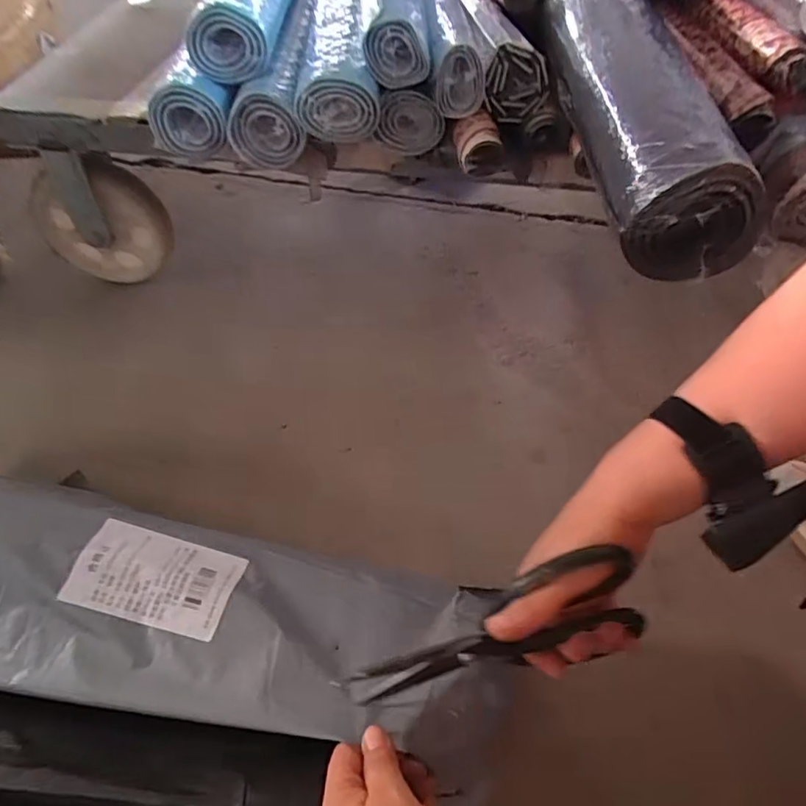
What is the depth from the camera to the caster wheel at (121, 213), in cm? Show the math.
Edges: (34, 222), (171, 222)
Actual span parallel to the image plane ≈ 20.8 cm
Span in pixels = 171 − 34 = 137 px
Focal length ≈ 550 px
Distance from the camera = focal length × actual span / span in pixels = 550 × 20.8 / 137 = 83.5 cm
